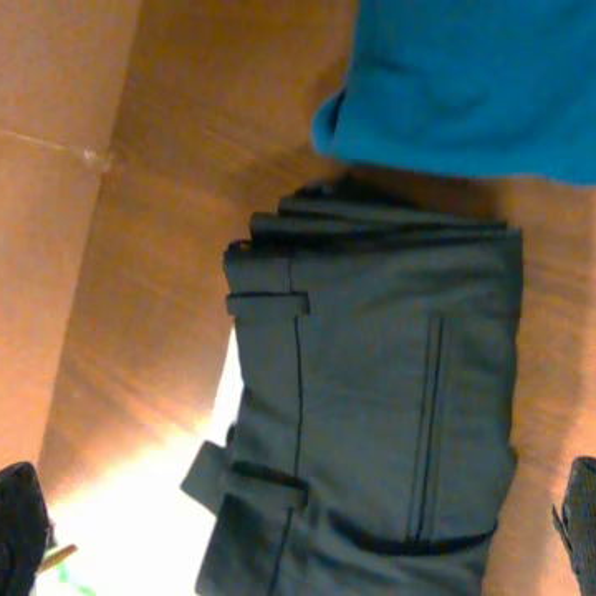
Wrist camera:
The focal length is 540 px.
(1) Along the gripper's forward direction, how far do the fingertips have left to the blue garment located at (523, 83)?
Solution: I'd say 23.4 cm.
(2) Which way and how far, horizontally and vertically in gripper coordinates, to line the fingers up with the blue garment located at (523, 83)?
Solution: The sideways and vertical offset from the gripper's axis to the blue garment located at (523, 83) is 11.3 cm right and 5.0 cm up.
